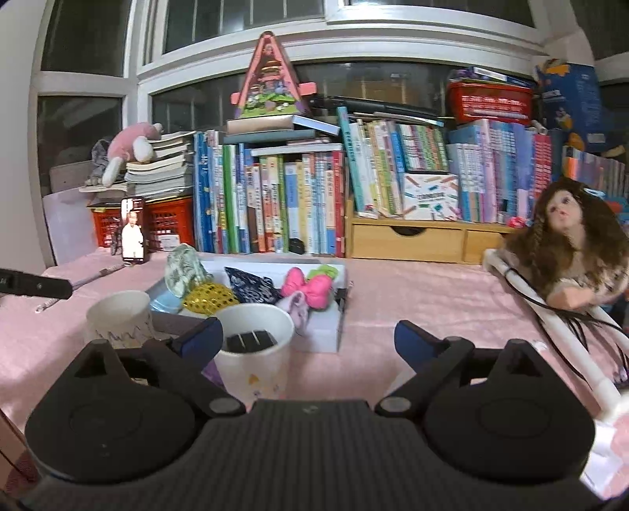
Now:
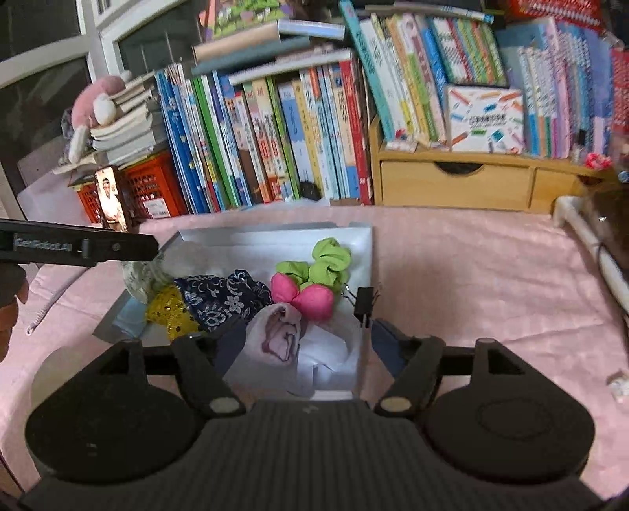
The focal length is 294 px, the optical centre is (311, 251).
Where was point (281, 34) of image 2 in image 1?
[295, 125]
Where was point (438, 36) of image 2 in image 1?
[402, 137]
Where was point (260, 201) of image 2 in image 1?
[257, 250]
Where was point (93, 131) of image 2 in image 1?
[129, 164]
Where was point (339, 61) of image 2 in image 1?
[331, 151]
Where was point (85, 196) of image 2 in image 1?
[100, 220]
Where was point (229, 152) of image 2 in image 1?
[240, 207]
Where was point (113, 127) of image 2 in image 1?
[149, 166]
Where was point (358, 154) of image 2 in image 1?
[337, 219]
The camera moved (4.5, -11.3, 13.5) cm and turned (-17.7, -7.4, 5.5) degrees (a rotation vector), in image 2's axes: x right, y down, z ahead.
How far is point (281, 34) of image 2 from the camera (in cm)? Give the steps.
In image 1: (295, 125)
Lens distortion: too large to triangulate
Estimated depth ≈ 36.2 cm
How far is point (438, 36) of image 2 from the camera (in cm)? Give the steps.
In image 1: (402, 137)
Lens distortion: too large to triangulate
Estimated depth ≈ 32.3 cm
